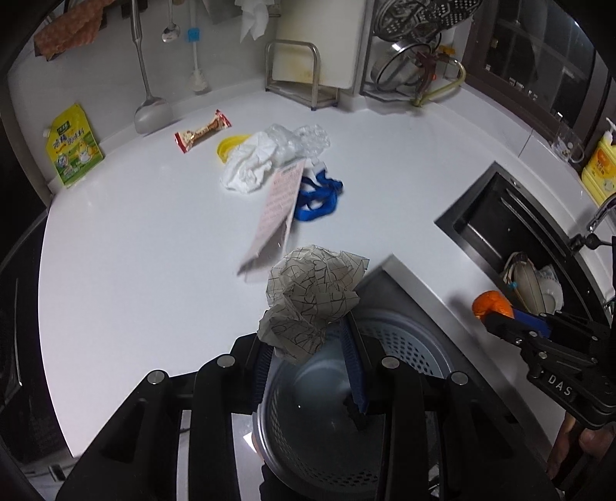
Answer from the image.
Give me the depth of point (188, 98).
I'd estimate 44.7 centimetres.
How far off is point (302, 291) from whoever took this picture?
It's roughly 10.6 centimetres from the lens.
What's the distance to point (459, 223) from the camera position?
About 31.5 centimetres.
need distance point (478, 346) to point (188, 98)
~75.5 centimetres
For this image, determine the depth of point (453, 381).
I'd estimate 6.0 centimetres.
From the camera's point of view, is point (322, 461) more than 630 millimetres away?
no
